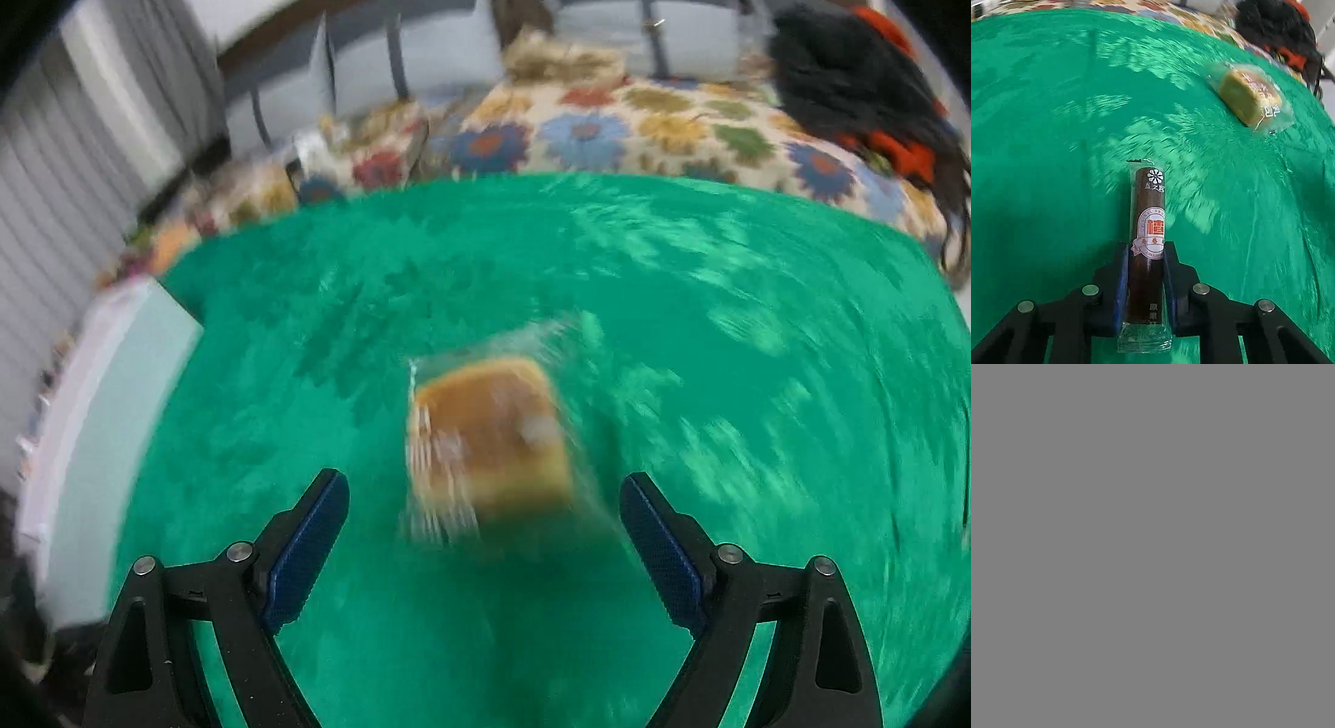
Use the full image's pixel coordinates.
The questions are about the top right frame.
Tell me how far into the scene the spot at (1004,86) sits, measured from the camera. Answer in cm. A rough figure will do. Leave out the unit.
18

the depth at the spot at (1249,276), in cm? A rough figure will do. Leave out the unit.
15

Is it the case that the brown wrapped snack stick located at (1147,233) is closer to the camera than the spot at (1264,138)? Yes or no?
yes

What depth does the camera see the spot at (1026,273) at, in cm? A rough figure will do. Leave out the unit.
11

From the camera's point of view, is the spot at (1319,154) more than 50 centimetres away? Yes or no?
no

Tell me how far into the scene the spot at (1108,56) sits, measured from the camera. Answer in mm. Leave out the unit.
246

